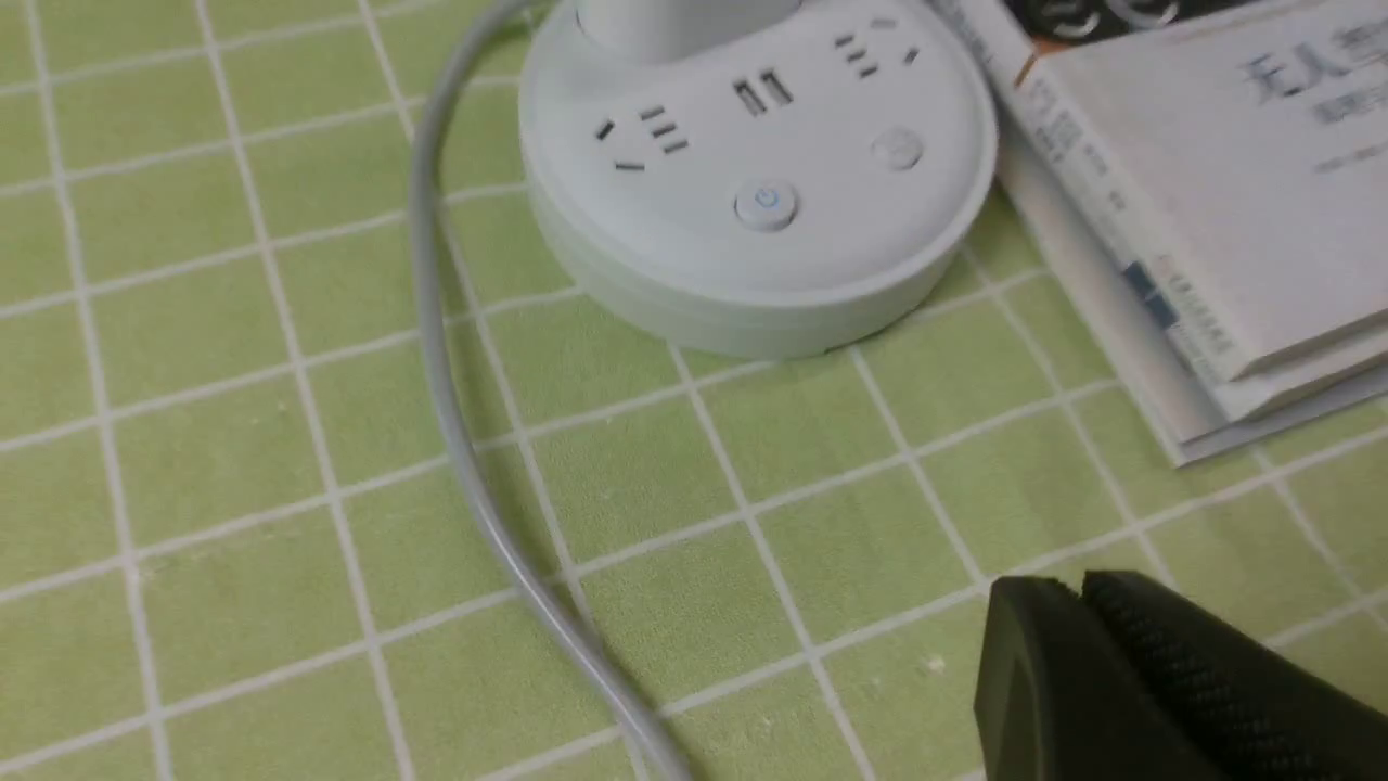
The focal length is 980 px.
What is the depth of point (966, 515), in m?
0.26
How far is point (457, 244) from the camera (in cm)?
29.2
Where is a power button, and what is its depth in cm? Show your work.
Location: (766, 204)
Edge pixels: (733, 206), (797, 206)
Size in the image = 797 - 733 = 64 px
Real size ≈ 1.7 cm
Distance from the camera = focal length × real size / size in the image = 980 × 1.7 / 64 = 26.0 cm
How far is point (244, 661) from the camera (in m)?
0.24
